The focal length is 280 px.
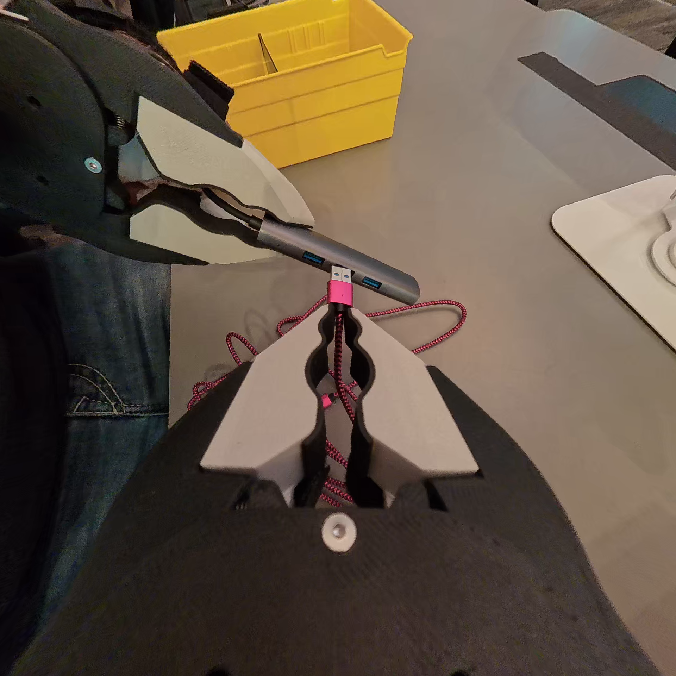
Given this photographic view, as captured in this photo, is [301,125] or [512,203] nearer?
[512,203]

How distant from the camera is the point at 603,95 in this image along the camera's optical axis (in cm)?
39.6

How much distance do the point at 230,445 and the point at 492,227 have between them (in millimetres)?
338

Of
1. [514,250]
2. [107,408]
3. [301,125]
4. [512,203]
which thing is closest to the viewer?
[107,408]

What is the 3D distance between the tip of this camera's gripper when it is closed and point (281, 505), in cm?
10.8

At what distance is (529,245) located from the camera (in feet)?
0.95

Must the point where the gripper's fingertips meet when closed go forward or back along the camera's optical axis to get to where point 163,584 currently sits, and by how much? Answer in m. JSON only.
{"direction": "back", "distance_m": 0.109}

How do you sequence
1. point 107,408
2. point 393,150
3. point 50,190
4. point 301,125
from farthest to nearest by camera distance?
1. point 393,150
2. point 301,125
3. point 107,408
4. point 50,190

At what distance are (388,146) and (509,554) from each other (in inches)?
17.99

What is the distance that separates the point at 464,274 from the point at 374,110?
249 mm

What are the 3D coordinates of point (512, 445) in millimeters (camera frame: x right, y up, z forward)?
(43, -26, 69)

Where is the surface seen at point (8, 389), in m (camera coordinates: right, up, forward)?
(-0.234, -0.036, 0.201)

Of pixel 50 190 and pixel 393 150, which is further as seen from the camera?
pixel 393 150

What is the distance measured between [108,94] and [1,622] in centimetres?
33.5

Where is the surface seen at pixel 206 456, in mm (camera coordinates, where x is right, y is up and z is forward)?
(-30, -27, 66)

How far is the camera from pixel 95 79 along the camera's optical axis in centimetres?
10.9

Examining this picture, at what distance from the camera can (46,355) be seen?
24.8cm

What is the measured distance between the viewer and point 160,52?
14.6cm

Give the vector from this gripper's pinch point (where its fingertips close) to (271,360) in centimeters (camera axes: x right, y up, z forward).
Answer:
(-2.3, -2.3, -5.6)

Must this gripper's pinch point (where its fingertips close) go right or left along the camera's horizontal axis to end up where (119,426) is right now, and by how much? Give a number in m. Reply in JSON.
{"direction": "left", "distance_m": 0.205}

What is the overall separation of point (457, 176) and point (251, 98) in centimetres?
25.2

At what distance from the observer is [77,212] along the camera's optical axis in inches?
5.40

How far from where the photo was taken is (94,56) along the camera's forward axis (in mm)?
105

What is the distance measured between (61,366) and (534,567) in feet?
1.16

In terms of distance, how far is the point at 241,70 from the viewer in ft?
1.41

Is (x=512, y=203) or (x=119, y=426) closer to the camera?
(x=119, y=426)

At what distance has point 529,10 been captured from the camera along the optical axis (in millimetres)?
552
